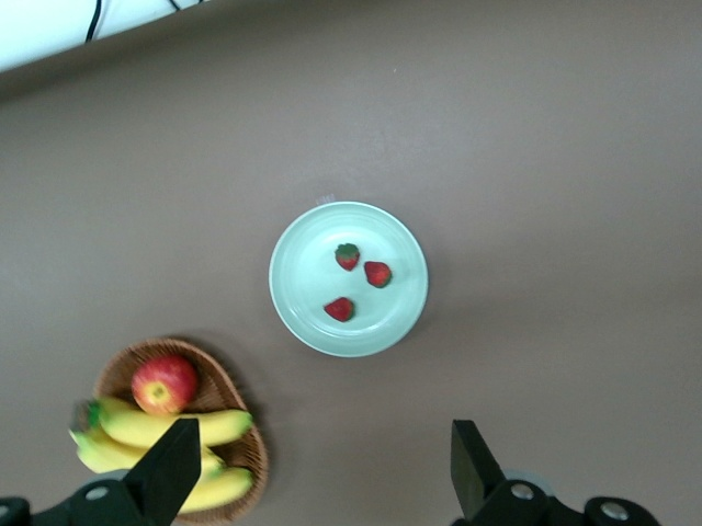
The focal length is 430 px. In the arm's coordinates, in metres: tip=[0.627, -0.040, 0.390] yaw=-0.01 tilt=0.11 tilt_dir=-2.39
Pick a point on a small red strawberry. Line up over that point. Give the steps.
Small red strawberry: pixel (378, 274)
Spot straight below the gripper: (371, 268)
Offset right in the picture ≈ 0.009 m
Offset up in the picture ≈ -0.007 m
Picture right, in the arm's axes = (cos(yaw), sin(yaw)) = (cos(-0.01), sin(-0.01)) = (1.000, -0.010)
Picture up, in the arm's axes = (-sin(yaw), cos(yaw)) = (0.010, 1.000)
Move = offset right × picture right + offset up × picture up = 0.009 × (1.000, -0.010) + (-0.007) × (0.010, 1.000) = (0.009, -0.007) m
Target = tip + move = (0.627, -0.040) + (0.009, -0.007) = (0.636, -0.047) m
Distance to move = √(0.009² + (-0.007)²) = 0.011 m
Lined up already (within 0.02 m)? 0.011 < 0.02, so yes
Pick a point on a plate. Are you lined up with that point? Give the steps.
Plate: pixel (305, 276)
Spot straight below the gripper: (371, 268)
Offset right in the picture ≈ -0.085 m
Offset up in the picture ≈ -0.013 m
Picture right, in the arm's axes = (cos(yaw), sin(yaw)) = (cos(-0.01), sin(-0.01)) = (1.000, -0.010)
Picture up, in the arm's axes = (-sin(yaw), cos(yaw)) = (0.010, 1.000)
Move = offset right × picture right + offset up × picture up = -0.085 × (1.000, -0.010) + (-0.013) × (0.010, 1.000) = (-0.085, -0.012) m
Target = tip + move = (0.627, -0.040) + (-0.085, -0.012) = (0.542, -0.052) m
Distance to move = √((-0.085)² + (-0.012)²) = 0.086 m
Lined up (within 0.02 m)? 0.086 ≥ 0.02, so no
